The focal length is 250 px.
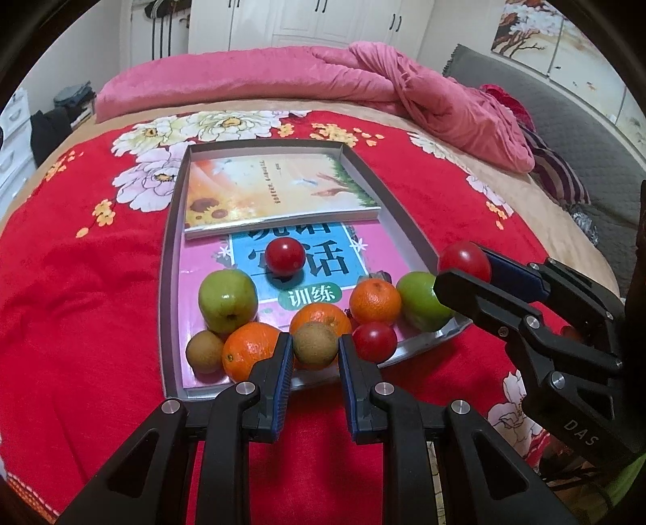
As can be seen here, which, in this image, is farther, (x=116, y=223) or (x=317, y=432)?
(x=116, y=223)

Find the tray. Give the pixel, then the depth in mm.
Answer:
(167, 283), 154 mm

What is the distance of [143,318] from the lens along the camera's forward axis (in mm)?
156

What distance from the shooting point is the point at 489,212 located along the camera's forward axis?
0.33 meters

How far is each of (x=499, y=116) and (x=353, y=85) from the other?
581 millimetres

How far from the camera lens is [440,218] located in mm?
296

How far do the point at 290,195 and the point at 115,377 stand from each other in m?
0.24

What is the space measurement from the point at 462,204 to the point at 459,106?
384 millimetres

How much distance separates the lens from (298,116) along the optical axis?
40.9 cm

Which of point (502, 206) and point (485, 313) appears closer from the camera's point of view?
point (485, 313)

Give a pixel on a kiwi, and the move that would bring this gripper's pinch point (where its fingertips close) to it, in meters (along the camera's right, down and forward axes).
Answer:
[314,345], offset (-0.001, -0.004, -0.022)

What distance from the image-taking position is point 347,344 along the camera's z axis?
10.7cm

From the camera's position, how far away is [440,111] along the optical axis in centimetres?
49.6

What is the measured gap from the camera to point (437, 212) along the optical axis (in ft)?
0.99

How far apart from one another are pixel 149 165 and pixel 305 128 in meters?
0.26

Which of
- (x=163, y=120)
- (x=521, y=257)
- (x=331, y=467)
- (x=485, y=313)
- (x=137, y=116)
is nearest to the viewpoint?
(x=485, y=313)

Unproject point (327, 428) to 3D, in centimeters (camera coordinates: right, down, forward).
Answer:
(0.6, 9.9, 14.1)

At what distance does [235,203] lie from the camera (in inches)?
9.11

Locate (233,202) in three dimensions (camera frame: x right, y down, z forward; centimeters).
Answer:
(-8.5, -7.4, 23.1)
